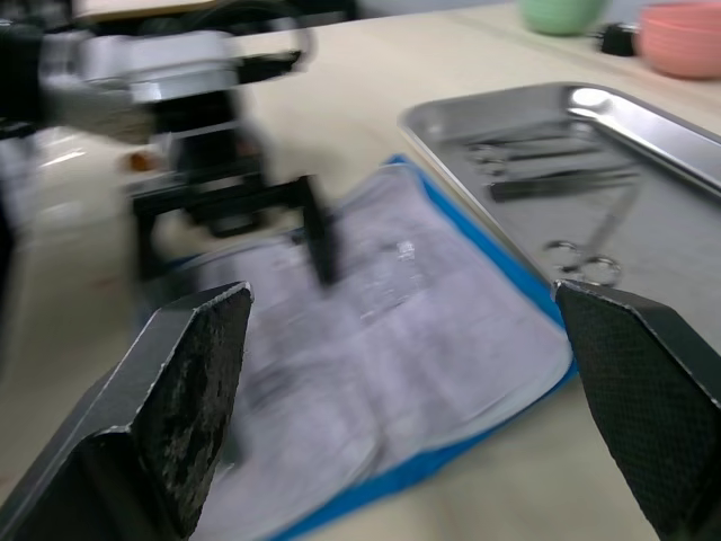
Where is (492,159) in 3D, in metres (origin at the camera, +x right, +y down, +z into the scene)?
(0.098, -0.078, 0.325)

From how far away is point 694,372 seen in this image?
0.060m

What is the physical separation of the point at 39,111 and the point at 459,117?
0.289 meters

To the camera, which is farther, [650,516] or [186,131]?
[186,131]

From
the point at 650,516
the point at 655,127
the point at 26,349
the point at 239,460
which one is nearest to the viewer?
the point at 650,516

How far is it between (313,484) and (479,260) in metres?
0.126

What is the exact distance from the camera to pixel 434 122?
0.361 metres

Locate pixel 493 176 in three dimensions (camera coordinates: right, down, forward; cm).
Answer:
(9.3, -6.2, 30.6)

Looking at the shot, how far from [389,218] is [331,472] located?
13.7 cm

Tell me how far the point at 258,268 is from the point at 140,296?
0.206ft

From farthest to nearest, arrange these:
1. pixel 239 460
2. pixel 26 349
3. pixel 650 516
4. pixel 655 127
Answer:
pixel 655 127, pixel 26 349, pixel 239 460, pixel 650 516

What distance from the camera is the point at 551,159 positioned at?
12.85 inches

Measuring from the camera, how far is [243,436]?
171 millimetres

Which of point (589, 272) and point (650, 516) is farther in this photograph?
point (589, 272)

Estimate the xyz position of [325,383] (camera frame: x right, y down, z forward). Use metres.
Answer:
(-0.014, 0.050, 0.187)

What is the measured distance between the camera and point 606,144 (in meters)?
0.344

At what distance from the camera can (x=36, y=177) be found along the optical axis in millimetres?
356

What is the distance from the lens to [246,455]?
0.545ft

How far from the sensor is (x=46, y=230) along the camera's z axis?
0.970ft

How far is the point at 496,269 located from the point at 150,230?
181 mm

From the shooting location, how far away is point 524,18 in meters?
0.630

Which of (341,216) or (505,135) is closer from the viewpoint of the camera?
(341,216)

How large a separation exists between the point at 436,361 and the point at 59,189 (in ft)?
1.043
